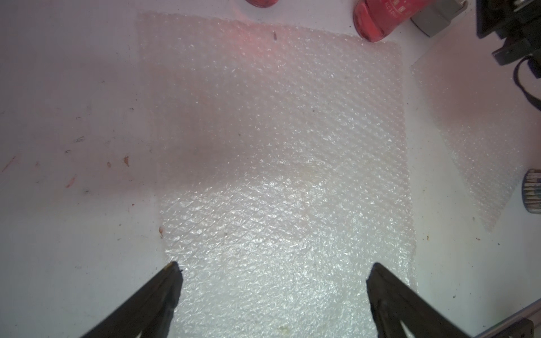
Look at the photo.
Input: How far is pixel <258, 275> from where the picture was taken? Report lengths in mm.
Output: 193
Input: How far is pixel <128, 115> from where the picture was taken? Report lengths in mm.
Output: 158
Input: How far is pixel <275, 226> from where the picture was taken? Report lengths in mm.
Output: 199
Input: How far is pixel <181, 156> from where the picture was taken? Report lengths in mm.
Output: 171
Input: How far is pixel <482, 292> from where the picture was taken? Report lengths in mm.
Output: 319
